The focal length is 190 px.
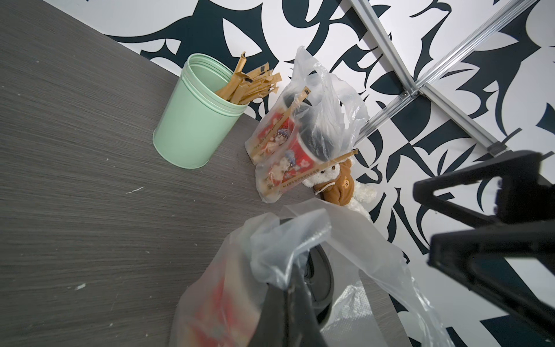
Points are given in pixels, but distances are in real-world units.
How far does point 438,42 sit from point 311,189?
0.610 meters

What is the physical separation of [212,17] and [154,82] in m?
0.197

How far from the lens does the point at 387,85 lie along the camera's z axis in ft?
2.366

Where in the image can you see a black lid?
[323, 270]

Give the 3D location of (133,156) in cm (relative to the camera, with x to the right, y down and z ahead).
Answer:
(-23.3, -1.6, 30.3)

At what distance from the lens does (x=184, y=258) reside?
26.9cm

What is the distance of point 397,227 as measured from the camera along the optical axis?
0.681 meters

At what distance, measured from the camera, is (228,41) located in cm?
49.9

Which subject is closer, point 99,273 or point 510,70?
point 99,273

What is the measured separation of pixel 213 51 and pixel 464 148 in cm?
78.7

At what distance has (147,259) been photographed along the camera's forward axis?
0.241 m

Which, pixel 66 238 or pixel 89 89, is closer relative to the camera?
pixel 66 238

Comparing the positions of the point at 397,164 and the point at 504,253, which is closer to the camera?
the point at 504,253

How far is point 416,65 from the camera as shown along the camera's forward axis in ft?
2.226

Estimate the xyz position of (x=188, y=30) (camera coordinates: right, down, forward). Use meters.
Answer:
(-0.226, -0.304, 0.460)

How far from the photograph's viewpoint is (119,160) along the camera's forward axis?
0.933ft

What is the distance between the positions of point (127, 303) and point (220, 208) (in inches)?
6.75

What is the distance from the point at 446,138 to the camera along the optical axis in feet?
2.109
